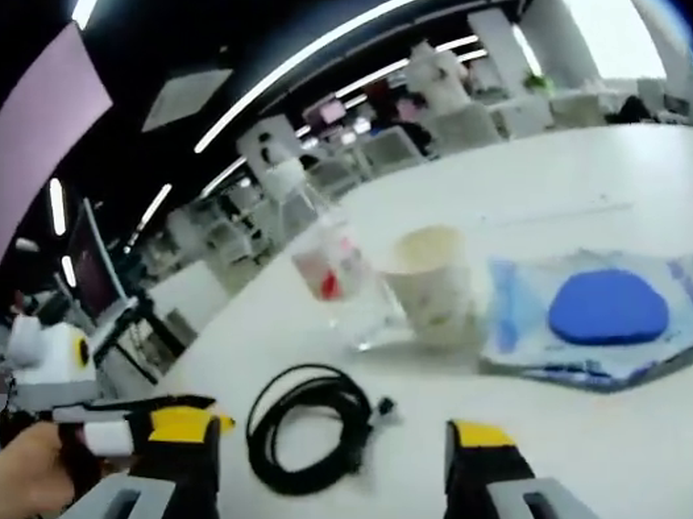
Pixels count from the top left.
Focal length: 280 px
[request] what is distance of the bottle at pixel <357, 300> to the camera
A. 47.1 centimeters
B. 22.5 centimeters
[reply] B
[request] The bottle at pixel <357, 300> — how wide is it in reality?
A. 11.1 centimeters
B. 5.1 centimeters
[reply] B
